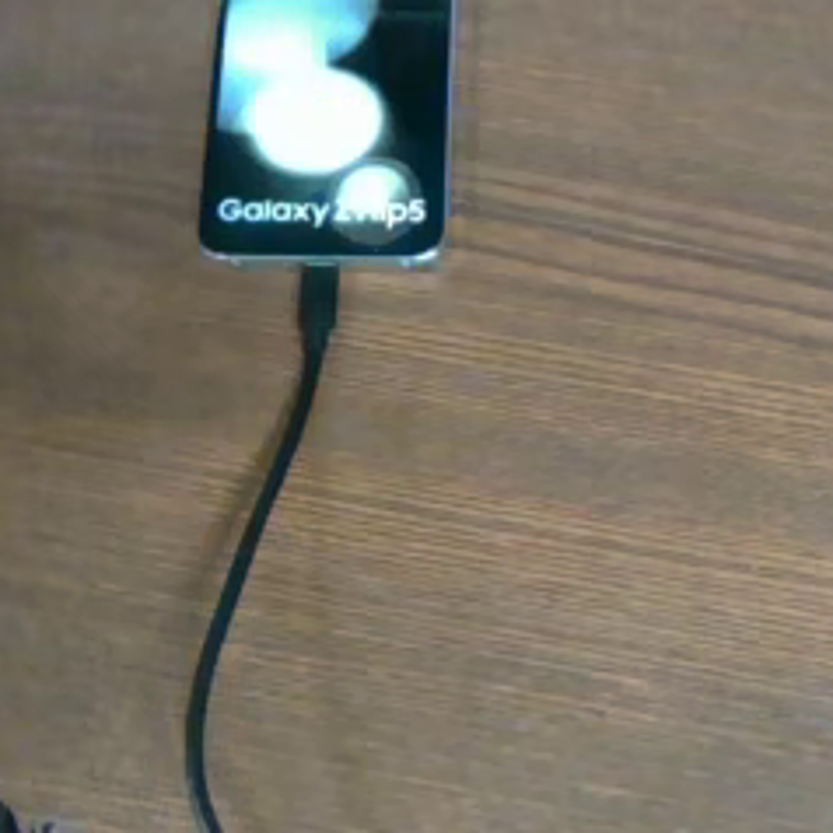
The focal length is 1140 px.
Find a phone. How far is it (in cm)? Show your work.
Location: (330, 82)
Endpoints: (218, 38), (452, 48)
Apparent size = √((452 - 218)² + (48 - 38)²) = 234 px
Real size ≈ 7.1 cm
Depth = focal length × real size / apparent size = 1140 × 7.1 / 234 = 34.6 cm
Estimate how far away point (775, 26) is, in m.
0.355
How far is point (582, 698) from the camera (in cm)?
30.3
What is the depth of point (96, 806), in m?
0.293
